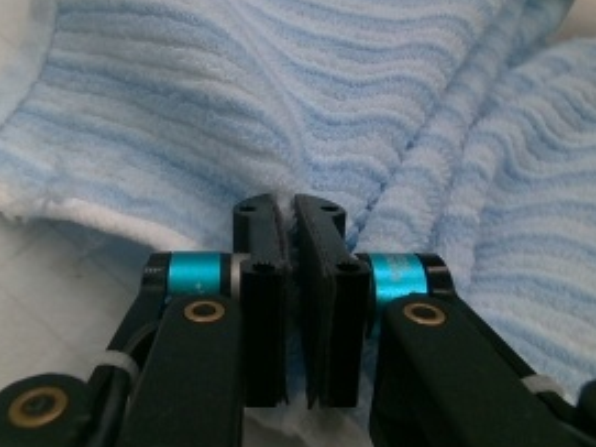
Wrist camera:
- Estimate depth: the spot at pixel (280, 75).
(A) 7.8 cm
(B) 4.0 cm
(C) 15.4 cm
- C
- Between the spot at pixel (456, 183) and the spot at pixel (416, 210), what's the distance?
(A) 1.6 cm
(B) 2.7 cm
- B
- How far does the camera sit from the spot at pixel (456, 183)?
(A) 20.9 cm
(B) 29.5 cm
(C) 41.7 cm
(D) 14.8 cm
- D
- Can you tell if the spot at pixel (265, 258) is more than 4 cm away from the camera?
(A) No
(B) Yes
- B
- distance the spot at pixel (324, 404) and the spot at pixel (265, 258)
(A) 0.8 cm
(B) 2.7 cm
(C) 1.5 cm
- B
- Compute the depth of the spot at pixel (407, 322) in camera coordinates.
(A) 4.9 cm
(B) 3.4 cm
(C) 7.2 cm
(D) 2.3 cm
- C
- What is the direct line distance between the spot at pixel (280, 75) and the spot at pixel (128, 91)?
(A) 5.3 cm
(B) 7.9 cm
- A
